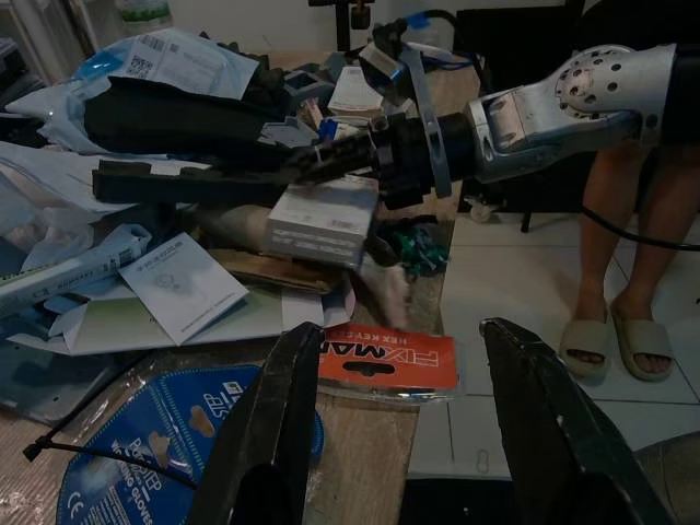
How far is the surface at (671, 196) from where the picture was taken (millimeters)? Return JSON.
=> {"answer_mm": 1019}
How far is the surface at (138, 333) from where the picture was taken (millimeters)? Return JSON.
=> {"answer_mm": 272}
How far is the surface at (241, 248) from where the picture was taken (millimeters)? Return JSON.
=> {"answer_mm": 351}
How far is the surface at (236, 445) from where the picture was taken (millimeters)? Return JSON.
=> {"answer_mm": 68}
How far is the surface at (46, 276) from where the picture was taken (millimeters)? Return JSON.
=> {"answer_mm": 279}
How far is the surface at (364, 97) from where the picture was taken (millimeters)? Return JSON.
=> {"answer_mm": 545}
